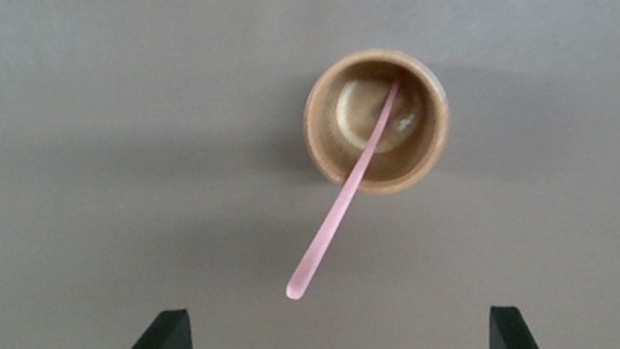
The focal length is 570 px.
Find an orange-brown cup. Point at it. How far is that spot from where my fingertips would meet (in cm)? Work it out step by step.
Where the fingertips would meet: pixel (340, 324), depth ≈ 16.4 cm
Orange-brown cup: pixel (346, 98), depth ≈ 40.8 cm
Ahead = object depth - fingertip depth = 40.8 - 16.4 = 24.4 cm
Right of the fingertips ≈ -1.1 cm
Down from the fingertips ≈ -7.2 cm
Total distance = √(ahead² + right² + down²) = √(24.4² + (-1.1)² + (-7.2)²) = 25.5 cm
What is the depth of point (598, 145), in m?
0.440
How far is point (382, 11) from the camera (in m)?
0.437
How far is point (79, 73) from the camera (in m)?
0.448
